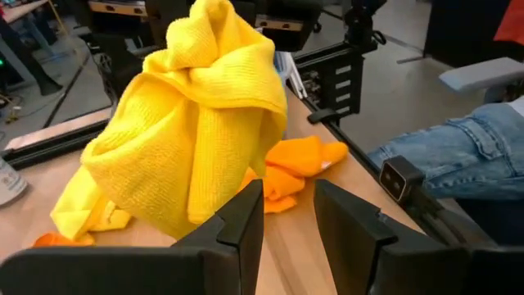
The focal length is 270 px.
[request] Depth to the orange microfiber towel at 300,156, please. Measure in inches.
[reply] 15.6 inches
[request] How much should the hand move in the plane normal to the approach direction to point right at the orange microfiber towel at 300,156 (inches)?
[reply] 1.7 inches to the right / 3.5 inches down
